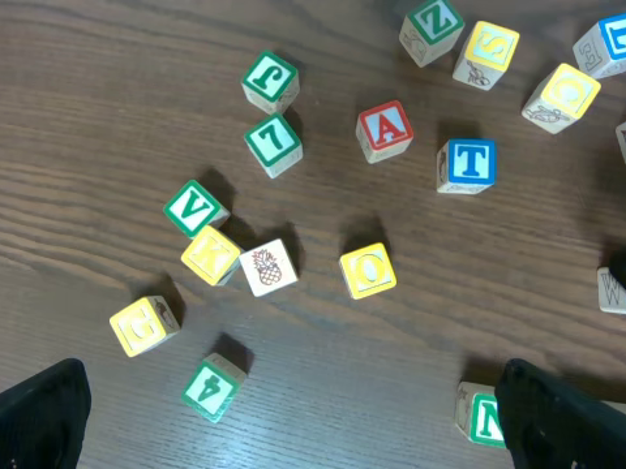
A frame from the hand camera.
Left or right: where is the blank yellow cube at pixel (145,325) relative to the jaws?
Left.
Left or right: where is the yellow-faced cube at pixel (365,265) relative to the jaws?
Right.
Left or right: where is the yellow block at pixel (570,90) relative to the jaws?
Right.
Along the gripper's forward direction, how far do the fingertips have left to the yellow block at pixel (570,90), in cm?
About 22.2cm.
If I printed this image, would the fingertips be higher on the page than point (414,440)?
Yes.
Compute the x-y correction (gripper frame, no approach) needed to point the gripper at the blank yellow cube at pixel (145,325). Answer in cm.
Left by 9.4cm, down by 10.5cm.
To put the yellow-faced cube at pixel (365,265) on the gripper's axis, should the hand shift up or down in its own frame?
Down.
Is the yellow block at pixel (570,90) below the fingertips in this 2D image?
No.
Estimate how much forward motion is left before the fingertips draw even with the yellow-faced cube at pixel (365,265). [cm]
About 16.8cm.
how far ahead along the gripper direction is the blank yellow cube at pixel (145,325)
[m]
About 0.154m.
